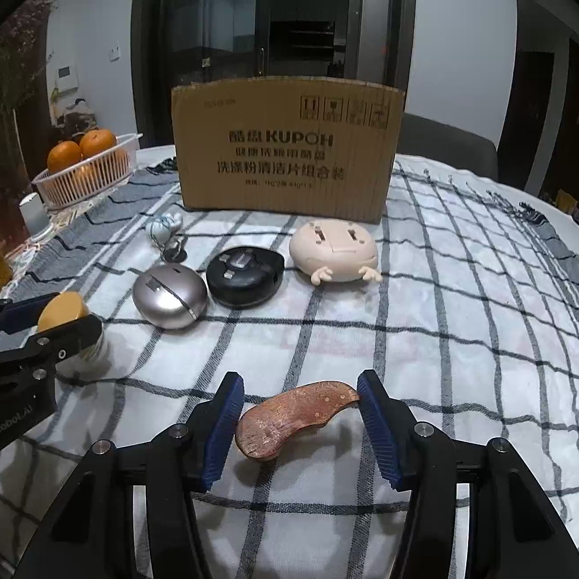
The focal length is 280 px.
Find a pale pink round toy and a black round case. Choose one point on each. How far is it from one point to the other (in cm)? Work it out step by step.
Pale pink round toy: pixel (331, 250), depth ≈ 19.0 cm
Black round case: pixel (244, 276), depth ≈ 18.3 cm
Gap across the image ≈ 6.2 cm
Depth gap = 19.0 − 18.3 = 0.7 cm
Total distance = √(gap across the image² + depth gap²) = √(6.2² + 0.7²) = 6.2 cm
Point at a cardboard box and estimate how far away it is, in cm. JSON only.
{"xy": [274, 143], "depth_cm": 23.1}
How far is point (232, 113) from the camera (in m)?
0.210
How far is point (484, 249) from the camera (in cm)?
27.6
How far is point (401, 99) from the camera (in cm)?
18.3
